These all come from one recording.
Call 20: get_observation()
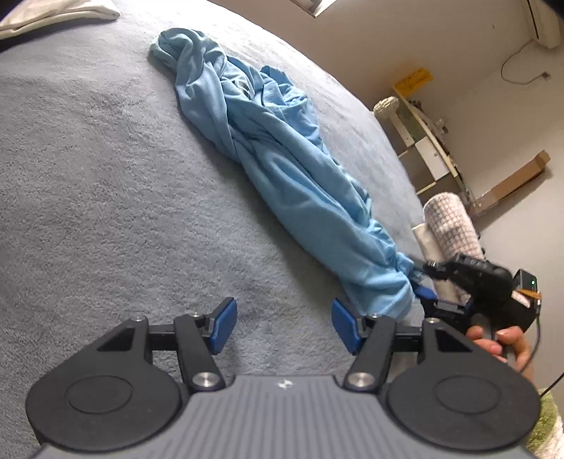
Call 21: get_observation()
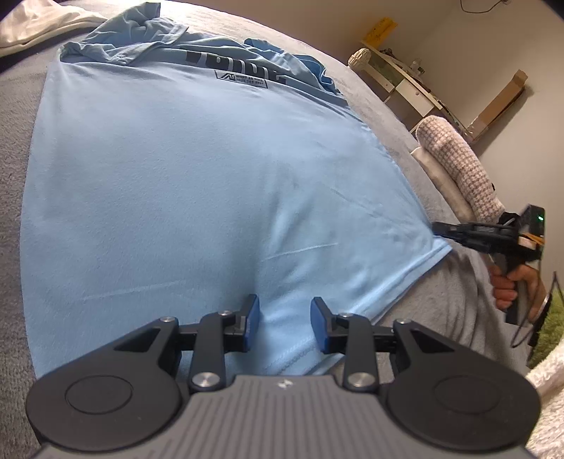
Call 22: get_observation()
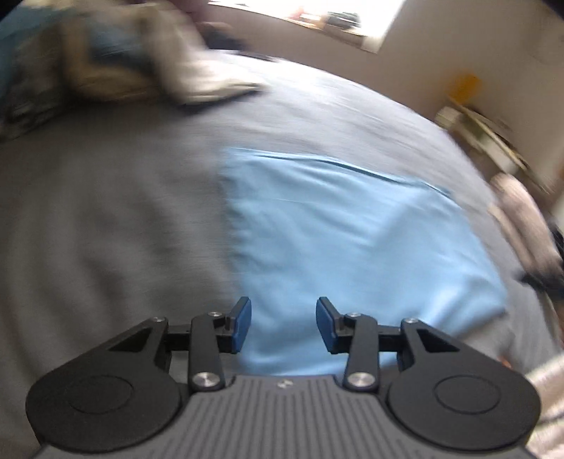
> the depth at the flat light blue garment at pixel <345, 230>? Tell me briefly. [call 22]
The flat light blue garment at pixel <345, 230> sits about 0.303 metres away.
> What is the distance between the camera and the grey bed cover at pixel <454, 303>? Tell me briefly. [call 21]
0.297 metres.
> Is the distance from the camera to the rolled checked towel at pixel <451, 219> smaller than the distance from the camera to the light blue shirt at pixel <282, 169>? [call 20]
No.
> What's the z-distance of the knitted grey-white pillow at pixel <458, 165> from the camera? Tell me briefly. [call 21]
Estimated at 0.485 metres.
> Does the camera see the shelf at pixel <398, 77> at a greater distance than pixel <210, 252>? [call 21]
Yes.
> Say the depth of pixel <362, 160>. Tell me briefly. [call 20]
It's about 0.501 metres away.
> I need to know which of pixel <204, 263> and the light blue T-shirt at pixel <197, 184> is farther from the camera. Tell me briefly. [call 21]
The more distant is the light blue T-shirt at pixel <197, 184>.
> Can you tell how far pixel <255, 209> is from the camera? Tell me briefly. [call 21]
It's 0.187 metres away.
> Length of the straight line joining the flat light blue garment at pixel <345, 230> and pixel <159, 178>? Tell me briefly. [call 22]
Close to 0.222 metres.
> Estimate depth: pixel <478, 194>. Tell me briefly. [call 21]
Maybe 0.463 metres.
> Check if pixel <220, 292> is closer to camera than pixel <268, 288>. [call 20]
Yes.
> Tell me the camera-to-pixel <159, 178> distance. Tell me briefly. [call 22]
About 0.265 metres from the camera.
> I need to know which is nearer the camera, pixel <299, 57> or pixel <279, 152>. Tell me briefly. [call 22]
The nearer one is pixel <279, 152>.
